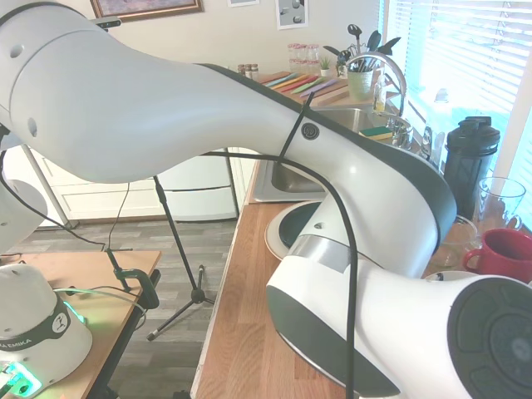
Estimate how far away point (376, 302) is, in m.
0.185
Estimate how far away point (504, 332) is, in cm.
15.3
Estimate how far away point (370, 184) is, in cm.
24.2
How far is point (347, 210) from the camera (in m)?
0.234
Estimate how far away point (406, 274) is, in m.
0.189
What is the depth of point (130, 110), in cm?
21.6
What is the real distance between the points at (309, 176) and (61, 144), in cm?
19.3
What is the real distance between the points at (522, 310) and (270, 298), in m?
0.140
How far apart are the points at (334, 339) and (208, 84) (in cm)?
19.7
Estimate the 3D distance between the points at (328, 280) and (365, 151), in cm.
11.1
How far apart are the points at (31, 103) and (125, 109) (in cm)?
5.9
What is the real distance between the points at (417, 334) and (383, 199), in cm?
9.6
